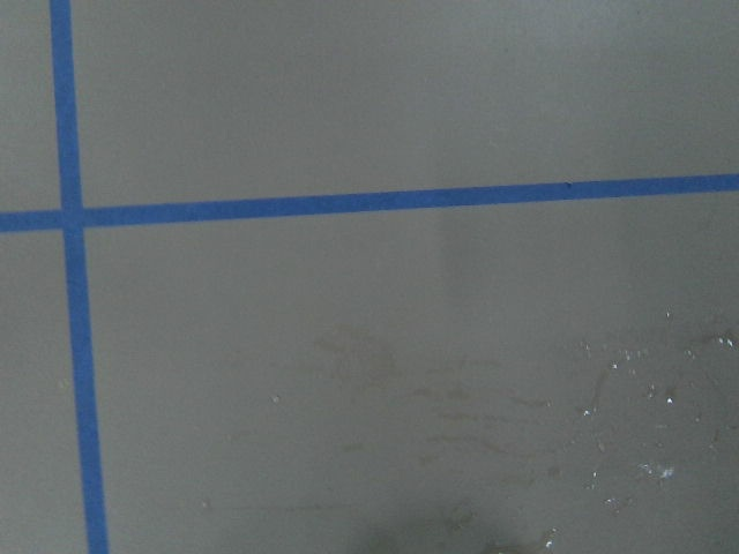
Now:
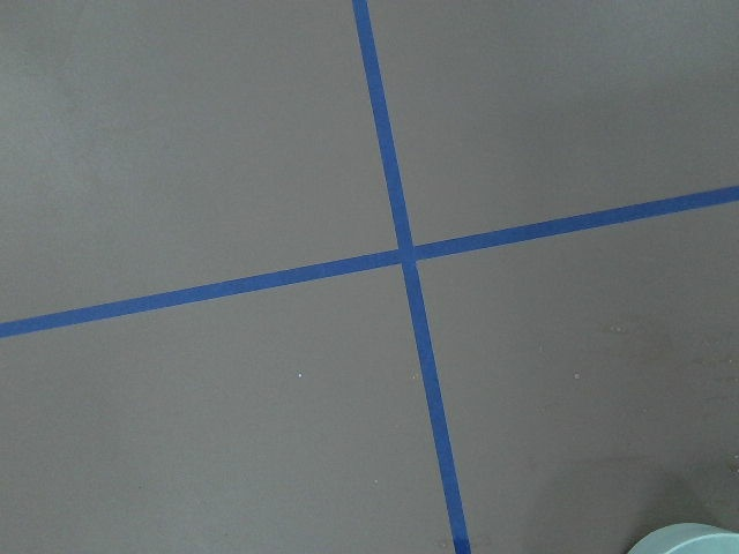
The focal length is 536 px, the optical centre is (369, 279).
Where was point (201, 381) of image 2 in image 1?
out of view
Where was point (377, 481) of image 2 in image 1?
out of view
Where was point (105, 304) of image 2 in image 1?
out of view
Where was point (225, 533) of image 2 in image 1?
out of view
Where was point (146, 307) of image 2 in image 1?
out of view
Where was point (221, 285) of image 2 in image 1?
out of view
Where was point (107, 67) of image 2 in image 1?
out of view
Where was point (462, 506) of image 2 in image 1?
out of view
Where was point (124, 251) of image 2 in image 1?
out of view
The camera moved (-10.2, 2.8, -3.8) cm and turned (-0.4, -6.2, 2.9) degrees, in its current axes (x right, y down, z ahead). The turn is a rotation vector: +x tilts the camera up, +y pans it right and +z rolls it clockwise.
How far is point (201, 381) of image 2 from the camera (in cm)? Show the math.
Same point in image 1: out of view, so can't triangulate
Depth by eye ≈ 36.7 cm
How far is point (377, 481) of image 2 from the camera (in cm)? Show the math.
Same point in image 1: out of view, so can't triangulate
Depth by eye ≈ 35.9 cm
